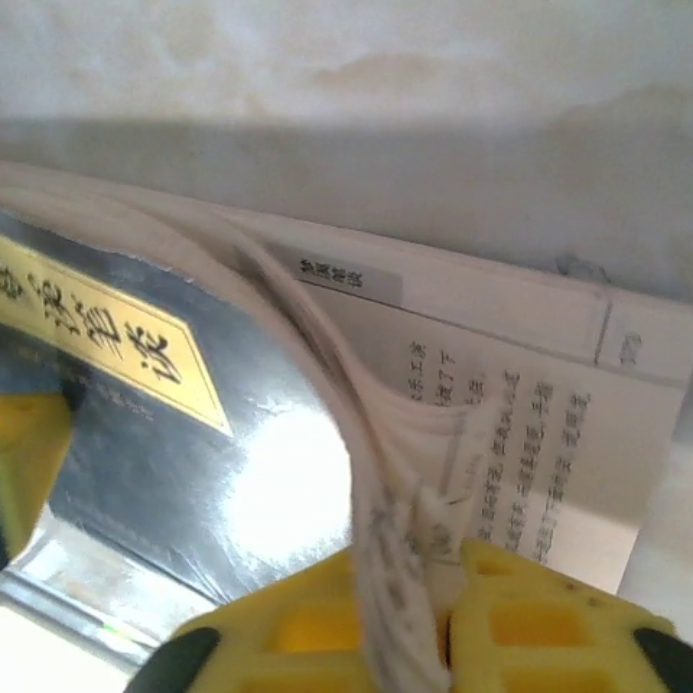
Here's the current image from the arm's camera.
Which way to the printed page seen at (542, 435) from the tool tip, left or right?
right
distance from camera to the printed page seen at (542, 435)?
10.6 centimeters
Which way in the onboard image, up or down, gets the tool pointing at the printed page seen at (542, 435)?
up
